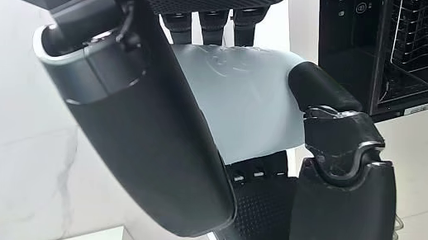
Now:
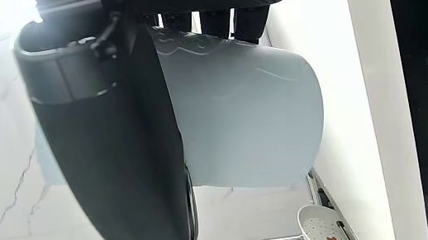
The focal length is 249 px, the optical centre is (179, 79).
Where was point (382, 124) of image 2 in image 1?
out of view
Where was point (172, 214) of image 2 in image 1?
on the gripper
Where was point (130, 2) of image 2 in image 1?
on the gripper
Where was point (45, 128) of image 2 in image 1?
on the gripper
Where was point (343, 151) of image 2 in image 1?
[259, 33]
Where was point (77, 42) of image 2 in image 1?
moved
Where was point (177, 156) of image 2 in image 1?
on the gripper
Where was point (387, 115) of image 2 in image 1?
out of view
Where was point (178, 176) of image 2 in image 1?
on the gripper
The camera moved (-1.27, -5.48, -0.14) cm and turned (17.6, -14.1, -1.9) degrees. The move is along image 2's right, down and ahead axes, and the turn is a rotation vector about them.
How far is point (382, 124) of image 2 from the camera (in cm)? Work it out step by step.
In image 1: out of view, so can't triangulate
Depth by eye ≈ 24.4 cm
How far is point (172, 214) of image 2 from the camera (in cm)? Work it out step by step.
In image 1: it moves with the camera, so can't triangulate
Depth by eye ≈ 8.0 cm
